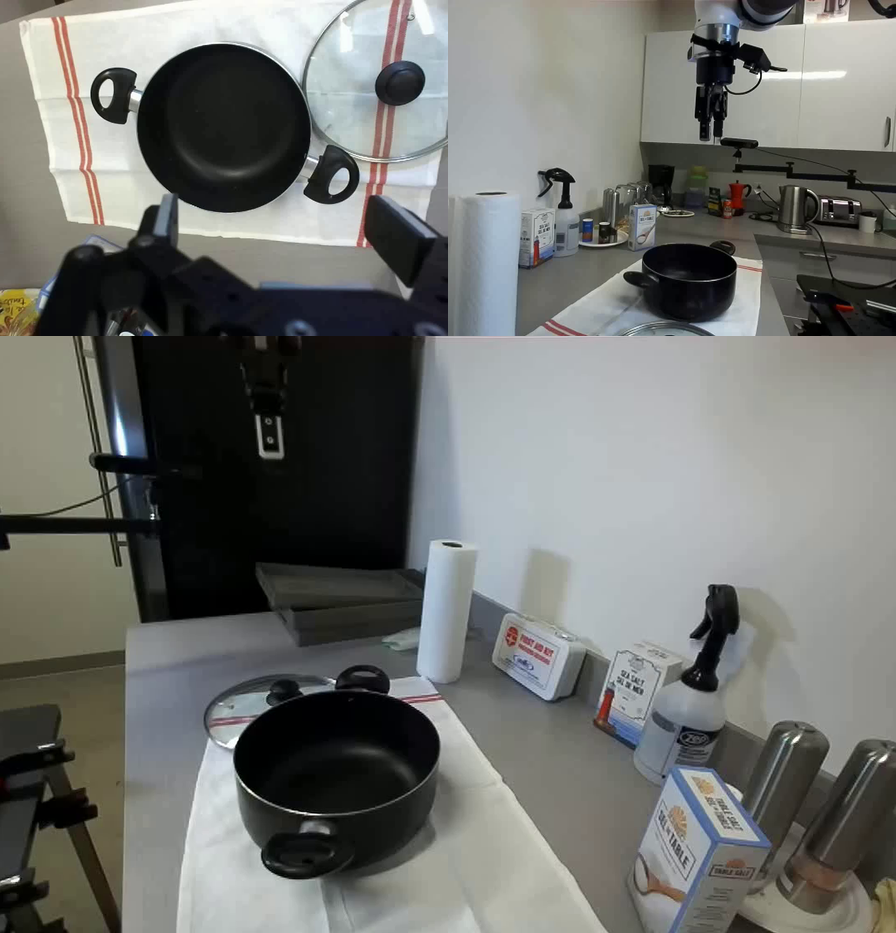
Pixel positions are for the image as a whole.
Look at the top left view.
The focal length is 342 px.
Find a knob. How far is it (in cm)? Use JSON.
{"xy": [399, 82], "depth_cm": 44.1}
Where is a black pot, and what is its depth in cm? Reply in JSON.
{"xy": [229, 126], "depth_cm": 57.9}
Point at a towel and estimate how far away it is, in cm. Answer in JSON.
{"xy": [123, 160], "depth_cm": 65.3}
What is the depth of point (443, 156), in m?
0.524
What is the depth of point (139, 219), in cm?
70.2
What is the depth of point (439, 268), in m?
0.100
